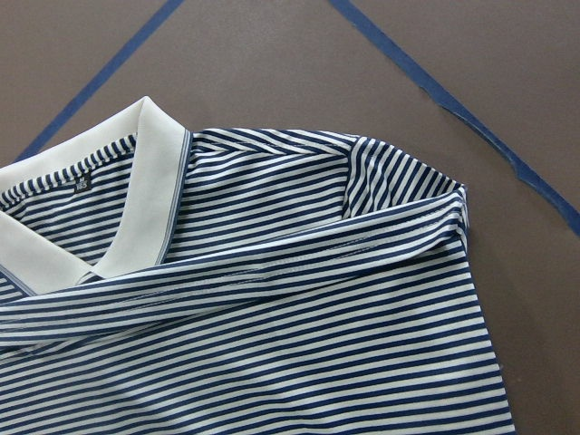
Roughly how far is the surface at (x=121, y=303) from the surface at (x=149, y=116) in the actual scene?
From the surface at (x=121, y=303) to the surface at (x=149, y=116) it is 13.1cm.

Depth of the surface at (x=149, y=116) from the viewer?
The surface at (x=149, y=116) sits 29.5cm from the camera.

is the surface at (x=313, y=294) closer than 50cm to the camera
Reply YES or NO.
YES

